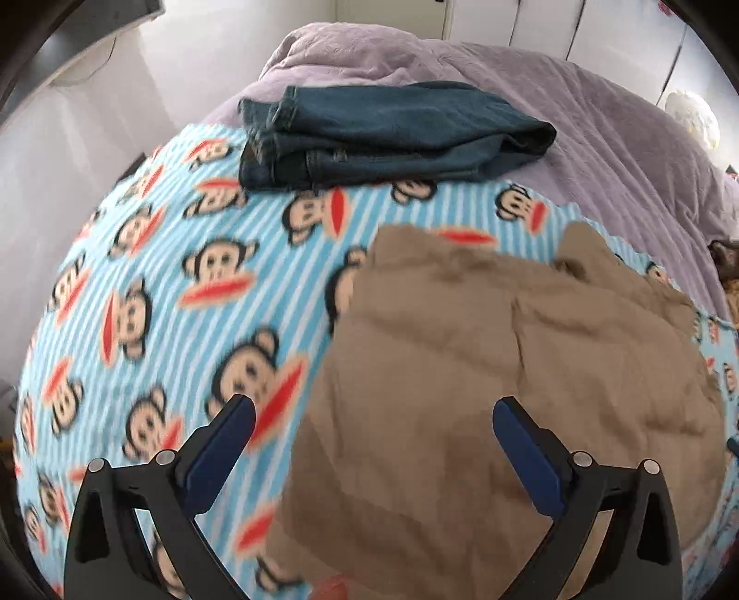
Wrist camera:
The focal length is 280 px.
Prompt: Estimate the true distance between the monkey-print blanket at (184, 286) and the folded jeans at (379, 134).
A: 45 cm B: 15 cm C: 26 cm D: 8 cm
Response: C

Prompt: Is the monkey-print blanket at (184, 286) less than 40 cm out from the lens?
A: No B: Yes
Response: B

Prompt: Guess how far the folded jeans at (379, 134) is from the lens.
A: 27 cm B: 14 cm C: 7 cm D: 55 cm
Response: A

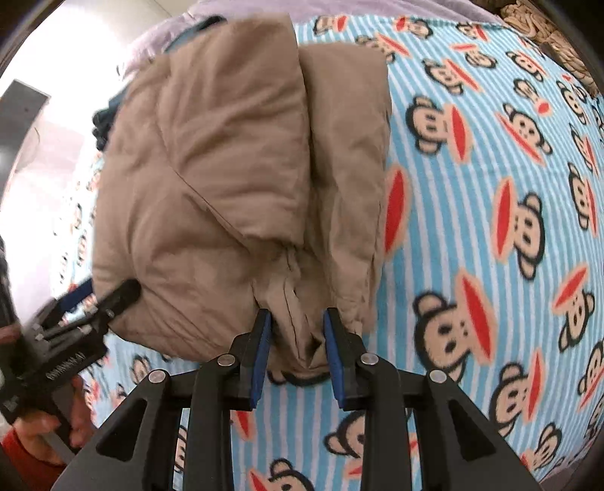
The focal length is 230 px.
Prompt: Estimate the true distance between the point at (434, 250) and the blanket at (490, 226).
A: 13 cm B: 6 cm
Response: B

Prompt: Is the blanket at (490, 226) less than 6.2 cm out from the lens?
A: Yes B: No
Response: B

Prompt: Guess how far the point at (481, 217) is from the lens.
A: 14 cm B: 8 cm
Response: A

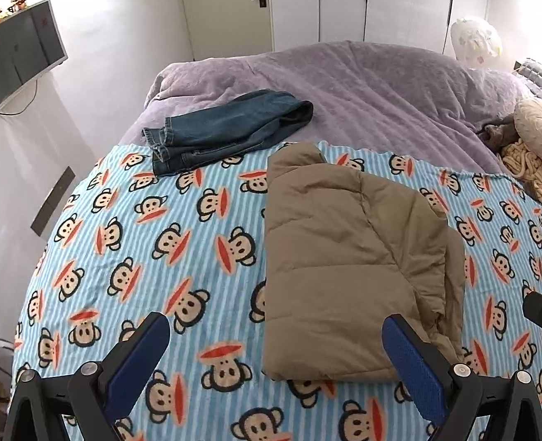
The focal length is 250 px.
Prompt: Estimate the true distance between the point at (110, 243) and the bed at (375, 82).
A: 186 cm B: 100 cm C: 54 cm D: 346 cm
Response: B

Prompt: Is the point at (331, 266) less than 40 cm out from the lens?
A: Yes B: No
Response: A

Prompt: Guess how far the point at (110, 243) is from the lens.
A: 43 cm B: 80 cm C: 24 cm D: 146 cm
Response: A

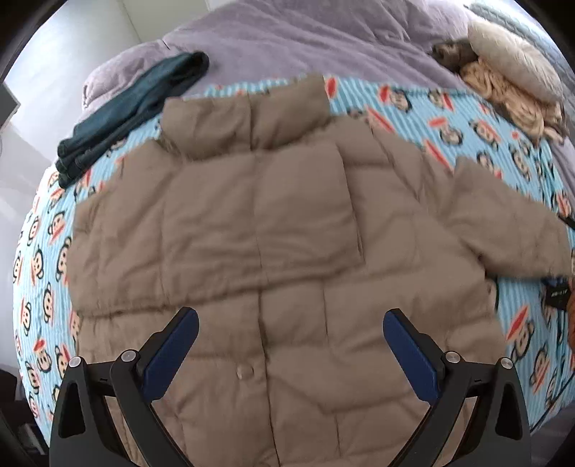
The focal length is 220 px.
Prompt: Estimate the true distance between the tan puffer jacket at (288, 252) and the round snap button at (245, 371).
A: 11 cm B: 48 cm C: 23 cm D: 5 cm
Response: A

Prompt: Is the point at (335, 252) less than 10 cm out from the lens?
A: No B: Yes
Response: A

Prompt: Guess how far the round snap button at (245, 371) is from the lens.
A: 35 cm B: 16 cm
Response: B

